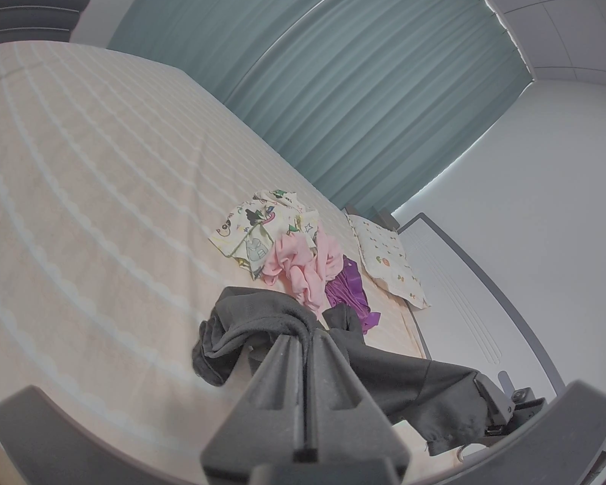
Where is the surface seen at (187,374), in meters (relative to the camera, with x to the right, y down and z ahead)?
(-0.129, 0.150, 0.178)

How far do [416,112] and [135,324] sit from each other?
1.892m

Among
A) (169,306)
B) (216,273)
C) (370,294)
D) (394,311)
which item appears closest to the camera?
(169,306)

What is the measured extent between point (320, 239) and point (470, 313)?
0.820 m

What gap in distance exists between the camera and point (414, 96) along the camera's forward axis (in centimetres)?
117.2

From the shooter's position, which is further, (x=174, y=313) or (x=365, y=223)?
(x=365, y=223)

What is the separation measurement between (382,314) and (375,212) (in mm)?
1212

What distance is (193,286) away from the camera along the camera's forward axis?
25.7 centimetres

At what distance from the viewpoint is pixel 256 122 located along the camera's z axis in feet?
4.499

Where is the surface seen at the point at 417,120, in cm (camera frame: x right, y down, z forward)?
(92.1, -97.0, 127.2)

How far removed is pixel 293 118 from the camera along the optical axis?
134.7 centimetres

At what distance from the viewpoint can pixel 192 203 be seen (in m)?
0.351

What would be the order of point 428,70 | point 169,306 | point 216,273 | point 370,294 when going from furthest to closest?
point 428,70 → point 370,294 → point 216,273 → point 169,306

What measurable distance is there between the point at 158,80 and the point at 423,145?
6.021 ft

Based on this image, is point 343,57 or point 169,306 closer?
point 169,306

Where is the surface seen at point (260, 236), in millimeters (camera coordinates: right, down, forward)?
(-82, -12, 373)

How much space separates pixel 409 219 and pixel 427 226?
0.234 m

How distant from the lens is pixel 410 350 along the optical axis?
2.234 feet

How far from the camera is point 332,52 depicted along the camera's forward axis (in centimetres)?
105.3

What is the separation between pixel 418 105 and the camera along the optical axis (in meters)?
1.207

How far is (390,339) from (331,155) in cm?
136.5

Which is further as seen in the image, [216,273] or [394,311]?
[394,311]

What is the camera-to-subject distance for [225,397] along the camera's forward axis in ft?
0.623
